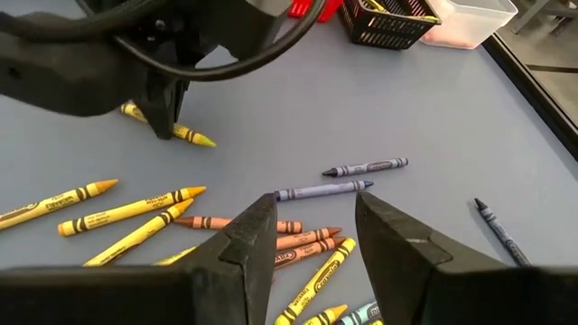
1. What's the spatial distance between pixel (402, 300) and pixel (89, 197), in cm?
20.8 centimetres.
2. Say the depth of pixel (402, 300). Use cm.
7.2 centimetres.
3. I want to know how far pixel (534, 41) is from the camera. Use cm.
271.8 centimetres.
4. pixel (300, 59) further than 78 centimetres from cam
Nope.
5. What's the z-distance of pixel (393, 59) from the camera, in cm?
38.7 centimetres.
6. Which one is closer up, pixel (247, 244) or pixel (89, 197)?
Pixel (247, 244).
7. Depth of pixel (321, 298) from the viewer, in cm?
20.2 centimetres.
